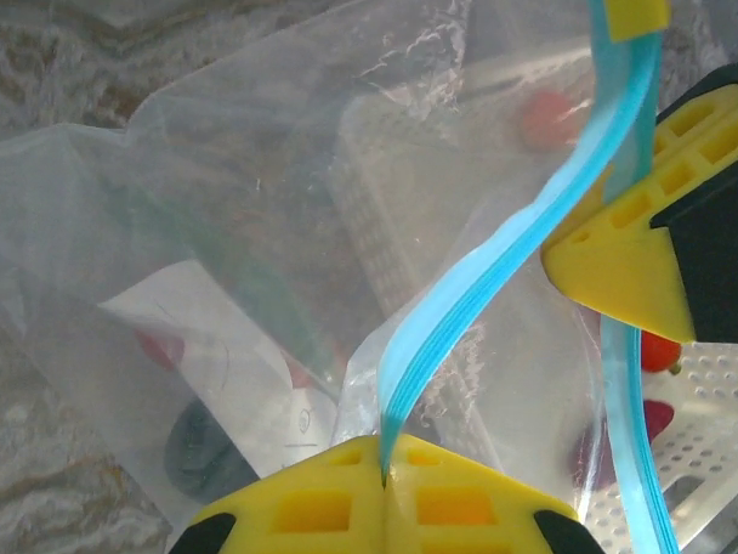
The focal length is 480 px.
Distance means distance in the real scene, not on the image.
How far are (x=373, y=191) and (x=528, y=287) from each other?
154 mm

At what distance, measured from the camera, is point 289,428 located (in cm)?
30.0

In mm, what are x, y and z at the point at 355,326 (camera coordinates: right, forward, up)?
(-10, 337, -35)

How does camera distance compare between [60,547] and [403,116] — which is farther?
[403,116]

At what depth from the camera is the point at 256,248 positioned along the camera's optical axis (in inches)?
12.79

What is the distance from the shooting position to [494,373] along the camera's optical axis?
0.370 metres

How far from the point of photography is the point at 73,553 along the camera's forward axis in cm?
26.3

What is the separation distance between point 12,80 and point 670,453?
1.767 feet

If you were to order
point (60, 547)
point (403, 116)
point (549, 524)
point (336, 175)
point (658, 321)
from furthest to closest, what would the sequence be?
point (403, 116) > point (336, 175) > point (60, 547) > point (658, 321) > point (549, 524)

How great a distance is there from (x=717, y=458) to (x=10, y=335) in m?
0.486

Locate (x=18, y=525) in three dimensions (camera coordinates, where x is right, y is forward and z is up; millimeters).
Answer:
(-191, 257, -135)

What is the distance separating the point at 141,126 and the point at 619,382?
0.312m

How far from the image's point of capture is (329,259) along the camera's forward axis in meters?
0.340

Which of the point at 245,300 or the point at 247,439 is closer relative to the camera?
the point at 247,439

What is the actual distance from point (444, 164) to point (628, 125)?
29.5 cm

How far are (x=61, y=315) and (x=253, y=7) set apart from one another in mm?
253

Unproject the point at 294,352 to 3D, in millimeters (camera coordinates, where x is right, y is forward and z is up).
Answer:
(-49, 316, -50)

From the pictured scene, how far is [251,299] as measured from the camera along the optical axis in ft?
1.036

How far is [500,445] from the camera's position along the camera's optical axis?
36.2cm

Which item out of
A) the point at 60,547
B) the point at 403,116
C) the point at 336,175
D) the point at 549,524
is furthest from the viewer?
the point at 403,116

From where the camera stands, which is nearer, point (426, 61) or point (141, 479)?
point (141, 479)

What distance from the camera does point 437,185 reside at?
374 mm

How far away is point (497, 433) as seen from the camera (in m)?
0.363
